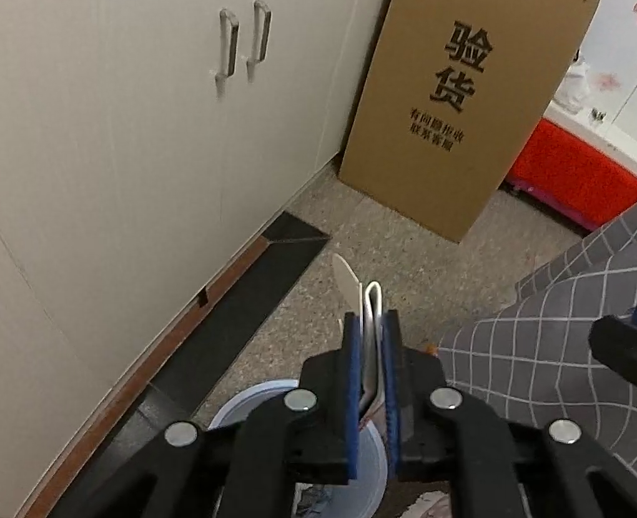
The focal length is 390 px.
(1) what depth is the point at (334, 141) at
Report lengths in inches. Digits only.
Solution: 41.6
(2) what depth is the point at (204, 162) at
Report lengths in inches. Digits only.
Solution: 22.3
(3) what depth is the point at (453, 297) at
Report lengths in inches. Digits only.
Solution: 38.9
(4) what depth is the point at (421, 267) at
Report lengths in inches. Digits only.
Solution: 40.7
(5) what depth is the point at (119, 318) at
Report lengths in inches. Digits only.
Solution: 22.1
